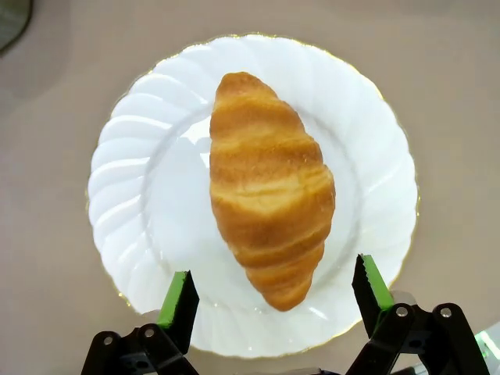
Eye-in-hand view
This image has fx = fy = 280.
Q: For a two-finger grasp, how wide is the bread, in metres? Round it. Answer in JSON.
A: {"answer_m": 0.07}
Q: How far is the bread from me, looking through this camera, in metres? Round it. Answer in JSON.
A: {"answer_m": 0.14}
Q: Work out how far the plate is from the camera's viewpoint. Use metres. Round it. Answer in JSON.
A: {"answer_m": 0.18}
